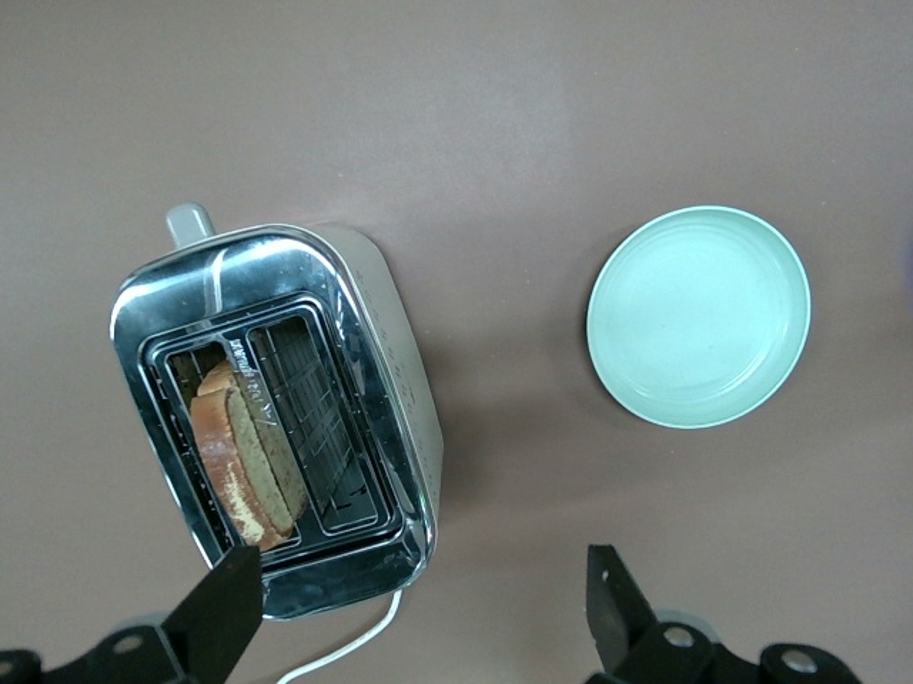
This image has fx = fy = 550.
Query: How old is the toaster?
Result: Can't tell from the photo.
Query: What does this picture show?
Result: A shiny toaster with bread in one of its slots sits to the left of an empty mint green plate on a plain surface, with two dark gripper fingers at the bottom edge.
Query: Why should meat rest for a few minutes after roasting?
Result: Resting helps the meat keep more of its juices when it is cut.
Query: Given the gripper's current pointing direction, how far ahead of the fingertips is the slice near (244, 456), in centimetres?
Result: 13.2
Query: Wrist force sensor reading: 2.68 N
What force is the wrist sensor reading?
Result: The wrist force sensor reads 2.68 N.
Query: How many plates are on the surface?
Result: There is one plate.
